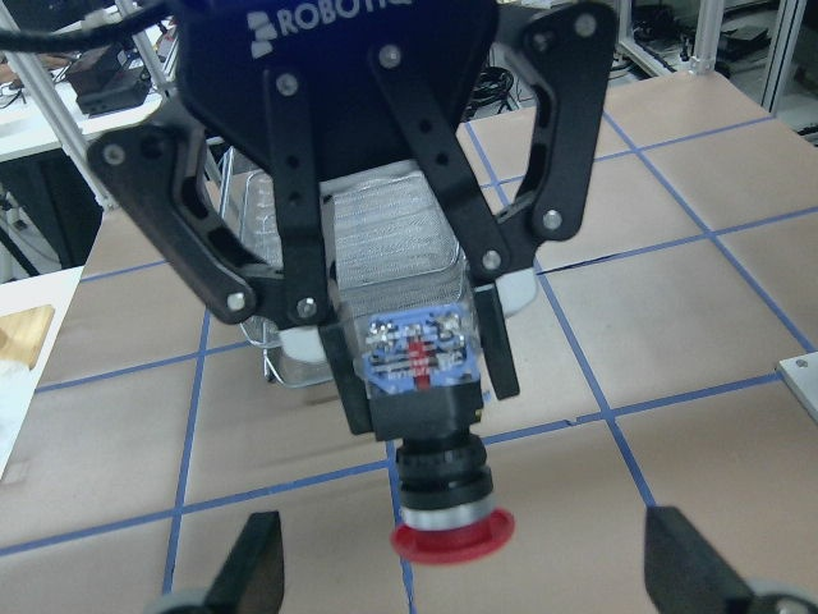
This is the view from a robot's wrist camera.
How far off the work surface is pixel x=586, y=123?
It's 45.9 cm up.
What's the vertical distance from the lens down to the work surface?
It's 56.1 cm up.
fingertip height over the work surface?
The tips are 40.5 cm up.
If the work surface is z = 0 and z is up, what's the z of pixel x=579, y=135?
It's 45.6 cm up.
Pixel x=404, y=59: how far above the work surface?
Its height is 48.6 cm.
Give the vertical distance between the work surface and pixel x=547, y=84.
It's 47.2 cm up.
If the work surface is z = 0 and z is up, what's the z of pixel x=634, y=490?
Its height is 0.0 cm.
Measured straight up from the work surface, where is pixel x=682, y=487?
It's 0.0 cm up.
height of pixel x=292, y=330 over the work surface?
Its height is 40.7 cm.
